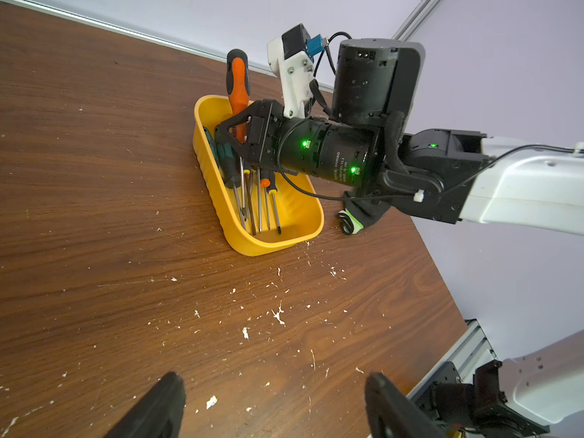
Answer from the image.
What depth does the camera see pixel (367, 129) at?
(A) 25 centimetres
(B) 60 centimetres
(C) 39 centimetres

(A) 25 centimetres

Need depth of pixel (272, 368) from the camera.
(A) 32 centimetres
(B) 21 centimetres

(A) 32 centimetres

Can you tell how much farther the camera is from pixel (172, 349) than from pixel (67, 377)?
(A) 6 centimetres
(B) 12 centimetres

(A) 6 centimetres

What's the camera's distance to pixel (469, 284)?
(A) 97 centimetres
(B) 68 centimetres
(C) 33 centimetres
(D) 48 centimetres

(B) 68 centimetres

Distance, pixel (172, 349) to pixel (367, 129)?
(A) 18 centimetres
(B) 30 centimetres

(B) 30 centimetres

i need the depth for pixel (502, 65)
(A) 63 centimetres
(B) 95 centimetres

(A) 63 centimetres

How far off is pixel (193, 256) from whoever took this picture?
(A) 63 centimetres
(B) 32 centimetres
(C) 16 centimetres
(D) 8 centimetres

(B) 32 centimetres

